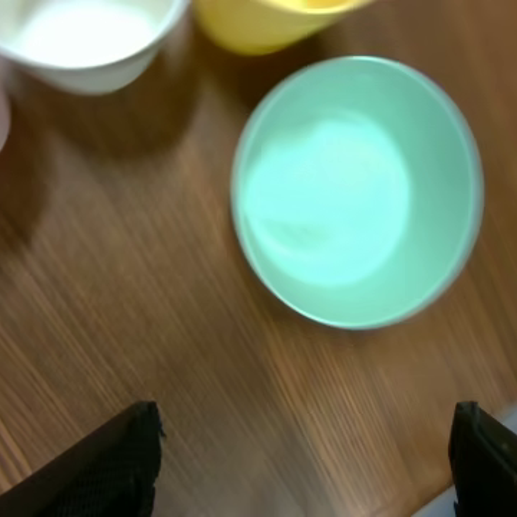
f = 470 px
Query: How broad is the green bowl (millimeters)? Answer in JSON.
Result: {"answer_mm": 121}
